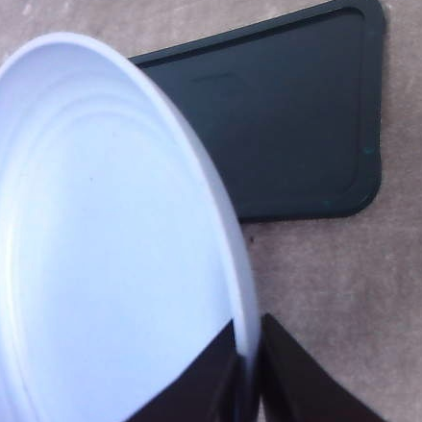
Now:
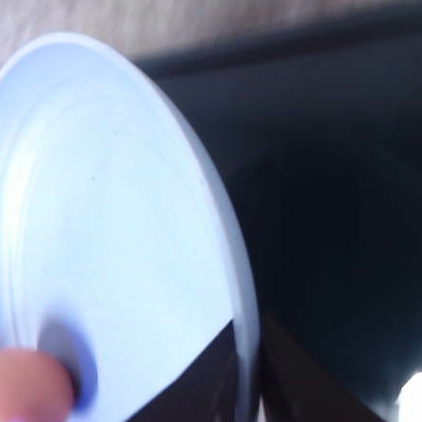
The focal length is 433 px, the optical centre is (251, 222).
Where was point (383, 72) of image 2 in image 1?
[325, 35]
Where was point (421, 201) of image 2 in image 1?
[349, 93]
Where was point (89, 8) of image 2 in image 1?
[117, 32]
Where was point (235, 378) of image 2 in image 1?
on the gripper
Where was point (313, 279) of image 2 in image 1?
[283, 152]
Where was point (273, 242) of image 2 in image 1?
[255, 138]
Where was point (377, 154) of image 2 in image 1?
[323, 74]
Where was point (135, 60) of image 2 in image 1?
[154, 54]
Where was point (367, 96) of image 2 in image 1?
[317, 47]
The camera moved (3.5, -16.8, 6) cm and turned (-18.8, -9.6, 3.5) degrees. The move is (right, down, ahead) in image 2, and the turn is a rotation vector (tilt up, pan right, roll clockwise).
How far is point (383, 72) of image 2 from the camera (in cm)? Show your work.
Same point in image 1: (325, 35)
Lens distortion: small
Without the rotation = (325, 35) rotated by (18.8, 9.6, -3.5) degrees = (412, -195)
Shift in y = -195 - 72 = -267 px
Pixels from centre = -195 - 222 = -417 px
Depth = (focal length * move down - pixels from centre * move ahead) / shift = (433 * (-16.8) - (-417) * 6) / (-267) = (-7274.4 - (-2502)) / (-267) = -4772.4 / (-267) = 17.9 cm
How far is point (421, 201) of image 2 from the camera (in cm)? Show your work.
Same point in image 1: (349, 93)
Lens distortion: small
Without the rotation = (349, 93) rotated by (18.8, 9.6, -3.5) degrees = (441, -111)
Shift in y = -111 - 201 = -312 px
Pixels from centre = -111 - 222 = -333 px
Depth = (focal length * move down - pixels from centre * move ahead) / shift = (433 * (-16.8) - (-333) * 6) / (-312) = (-7274.4 - (-1998)) / (-312) = -5276.4 / (-312) = 16.9 cm
